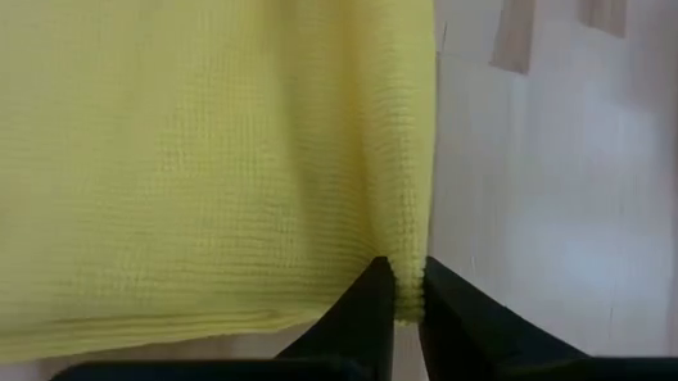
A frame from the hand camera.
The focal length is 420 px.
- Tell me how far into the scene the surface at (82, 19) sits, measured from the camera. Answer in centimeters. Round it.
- About 11 cm
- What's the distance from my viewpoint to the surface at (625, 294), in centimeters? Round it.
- About 15 cm
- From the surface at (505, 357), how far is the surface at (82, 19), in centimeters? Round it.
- About 12 cm
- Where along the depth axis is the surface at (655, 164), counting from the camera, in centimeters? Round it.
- About 16 cm
